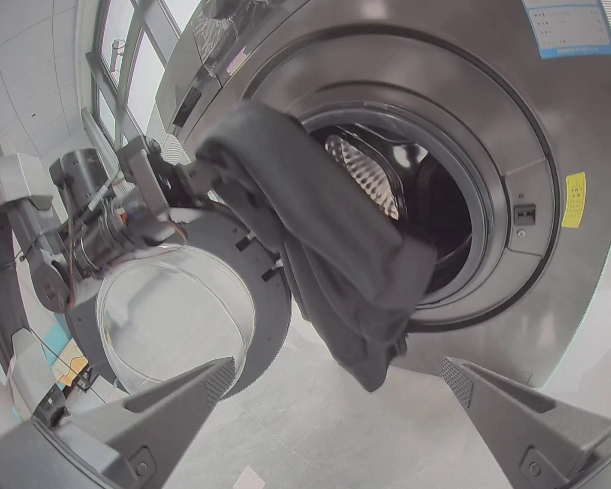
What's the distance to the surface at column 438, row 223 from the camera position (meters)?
about 0.463m

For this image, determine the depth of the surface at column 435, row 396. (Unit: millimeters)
about 417mm

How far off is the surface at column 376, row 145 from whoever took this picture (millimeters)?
about 471mm

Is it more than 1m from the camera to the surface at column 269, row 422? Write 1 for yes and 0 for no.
0

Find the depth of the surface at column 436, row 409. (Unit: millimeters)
about 392mm

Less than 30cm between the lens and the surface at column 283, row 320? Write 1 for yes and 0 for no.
0

